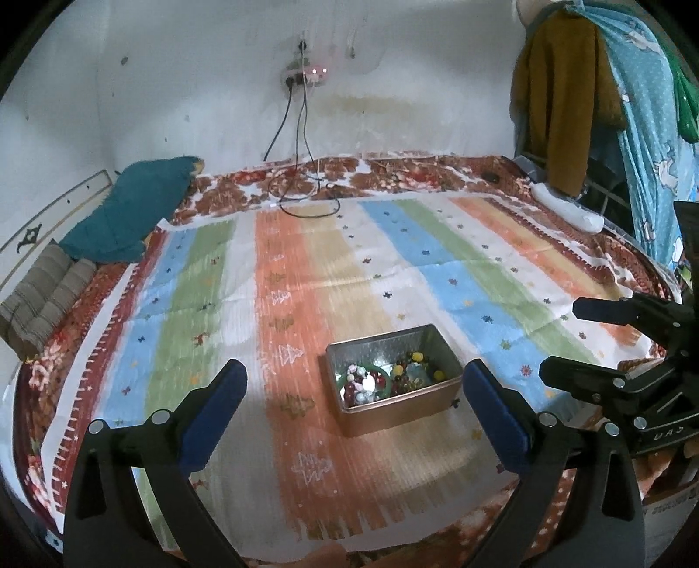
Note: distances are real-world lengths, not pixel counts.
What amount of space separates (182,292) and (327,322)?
12.54 inches

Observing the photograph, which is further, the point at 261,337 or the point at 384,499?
the point at 261,337

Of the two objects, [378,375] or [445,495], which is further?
[378,375]

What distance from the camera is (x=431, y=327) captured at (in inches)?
13.12

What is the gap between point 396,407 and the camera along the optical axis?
258mm

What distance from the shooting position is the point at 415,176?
3.367ft

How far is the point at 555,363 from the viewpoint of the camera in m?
0.11

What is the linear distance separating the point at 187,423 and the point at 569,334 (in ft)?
1.85

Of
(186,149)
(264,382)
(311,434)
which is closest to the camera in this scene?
(311,434)

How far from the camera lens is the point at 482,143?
46.39 inches

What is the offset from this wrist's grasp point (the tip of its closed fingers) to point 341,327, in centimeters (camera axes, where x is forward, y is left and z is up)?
(28.7, 2.0, -2.6)

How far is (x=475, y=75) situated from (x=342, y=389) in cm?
147.3

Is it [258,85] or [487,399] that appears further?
[258,85]

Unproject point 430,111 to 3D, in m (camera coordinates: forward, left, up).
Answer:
(1.030, -0.359, 0.834)

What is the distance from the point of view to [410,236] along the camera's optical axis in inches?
26.01

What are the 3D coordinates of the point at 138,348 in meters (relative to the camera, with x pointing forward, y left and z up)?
(0.348, 0.376, -0.104)

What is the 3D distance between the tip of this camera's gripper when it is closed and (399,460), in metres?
0.20

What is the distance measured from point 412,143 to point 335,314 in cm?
104.1

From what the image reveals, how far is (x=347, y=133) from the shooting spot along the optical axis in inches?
40.56

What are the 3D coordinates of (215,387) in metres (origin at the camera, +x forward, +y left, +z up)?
(0.085, 0.051, -0.037)

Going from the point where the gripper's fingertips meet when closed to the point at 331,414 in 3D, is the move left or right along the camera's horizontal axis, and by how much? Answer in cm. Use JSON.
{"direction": "left", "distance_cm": 2.6}

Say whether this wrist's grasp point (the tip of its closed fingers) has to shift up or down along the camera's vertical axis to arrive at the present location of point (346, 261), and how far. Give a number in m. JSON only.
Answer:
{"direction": "up", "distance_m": 0.091}

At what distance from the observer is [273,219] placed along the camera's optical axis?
28.46 inches

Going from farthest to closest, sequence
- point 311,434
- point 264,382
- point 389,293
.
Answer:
point 389,293 → point 264,382 → point 311,434

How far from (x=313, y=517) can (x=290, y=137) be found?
47.06 inches

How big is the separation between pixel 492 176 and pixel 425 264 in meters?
0.87

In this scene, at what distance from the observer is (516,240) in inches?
26.91
